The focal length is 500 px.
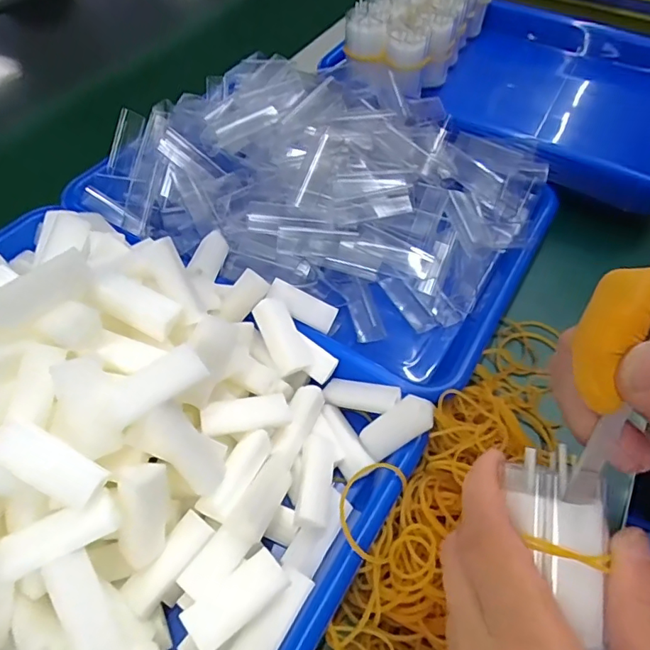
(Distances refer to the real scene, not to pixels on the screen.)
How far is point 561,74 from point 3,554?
0.679 metres

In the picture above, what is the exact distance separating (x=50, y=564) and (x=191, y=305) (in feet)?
0.411

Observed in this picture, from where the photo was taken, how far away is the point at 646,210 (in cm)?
41.3

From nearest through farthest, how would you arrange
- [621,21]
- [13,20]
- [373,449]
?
[373,449] → [621,21] → [13,20]

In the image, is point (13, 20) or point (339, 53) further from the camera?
point (13, 20)

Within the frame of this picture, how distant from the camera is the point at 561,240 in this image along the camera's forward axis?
0.460 metres

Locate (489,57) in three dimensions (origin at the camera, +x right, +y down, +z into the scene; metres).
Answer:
(0.195, -0.318, 0.595)

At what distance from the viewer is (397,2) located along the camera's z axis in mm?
485

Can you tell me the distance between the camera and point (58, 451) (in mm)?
211

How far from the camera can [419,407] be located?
0.891 ft

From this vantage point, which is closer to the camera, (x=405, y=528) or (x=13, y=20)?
(x=405, y=528)

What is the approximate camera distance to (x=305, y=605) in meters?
0.235

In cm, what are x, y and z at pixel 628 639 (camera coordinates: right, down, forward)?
(9.4, 9.7, 15.5)

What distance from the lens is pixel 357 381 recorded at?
0.994 feet

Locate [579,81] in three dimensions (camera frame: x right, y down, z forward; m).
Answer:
(0.296, -0.284, 0.582)

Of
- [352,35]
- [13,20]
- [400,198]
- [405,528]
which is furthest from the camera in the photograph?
[13,20]

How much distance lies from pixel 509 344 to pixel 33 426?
295 mm

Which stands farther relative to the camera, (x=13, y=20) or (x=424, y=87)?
(x=13, y=20)

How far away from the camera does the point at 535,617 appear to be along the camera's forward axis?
150mm

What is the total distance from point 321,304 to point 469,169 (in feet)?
0.616

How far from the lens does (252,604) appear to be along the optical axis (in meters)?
0.218

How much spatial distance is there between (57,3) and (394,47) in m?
1.894

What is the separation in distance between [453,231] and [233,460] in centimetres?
24.0
